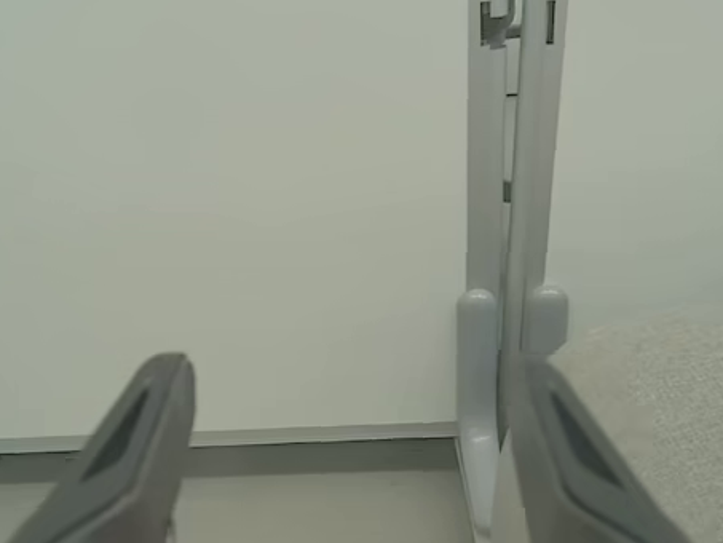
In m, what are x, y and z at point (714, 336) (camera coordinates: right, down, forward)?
(0.203, 0.038, 0.459)

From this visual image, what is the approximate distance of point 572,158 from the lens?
2.366 ft

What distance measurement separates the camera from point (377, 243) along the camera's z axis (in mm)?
755

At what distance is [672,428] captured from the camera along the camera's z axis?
39.5 centimetres

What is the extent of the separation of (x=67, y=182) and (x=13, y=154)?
0.05 metres

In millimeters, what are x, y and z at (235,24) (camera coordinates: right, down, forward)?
(-107, -210, 671)

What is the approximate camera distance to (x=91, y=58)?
68.1 centimetres

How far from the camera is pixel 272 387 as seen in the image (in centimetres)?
82.3

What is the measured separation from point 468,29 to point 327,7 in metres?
0.12

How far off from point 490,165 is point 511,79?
7.7cm

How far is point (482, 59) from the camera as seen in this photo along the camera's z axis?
0.69 metres

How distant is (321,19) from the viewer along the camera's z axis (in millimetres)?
671

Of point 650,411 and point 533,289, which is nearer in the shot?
point 650,411

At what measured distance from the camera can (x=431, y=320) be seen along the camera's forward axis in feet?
2.59

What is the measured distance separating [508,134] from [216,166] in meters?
0.27

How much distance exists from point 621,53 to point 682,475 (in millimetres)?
427

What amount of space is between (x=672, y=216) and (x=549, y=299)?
0.439 ft

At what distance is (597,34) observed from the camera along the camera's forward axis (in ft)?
2.22

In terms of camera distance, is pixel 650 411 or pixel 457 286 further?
pixel 457 286

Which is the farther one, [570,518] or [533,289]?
[533,289]

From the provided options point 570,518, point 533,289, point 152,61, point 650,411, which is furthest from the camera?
point 533,289

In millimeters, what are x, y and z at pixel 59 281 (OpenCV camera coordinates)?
(-302, 10, 769)

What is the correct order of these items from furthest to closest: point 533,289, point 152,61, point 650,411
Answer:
point 533,289 > point 152,61 > point 650,411
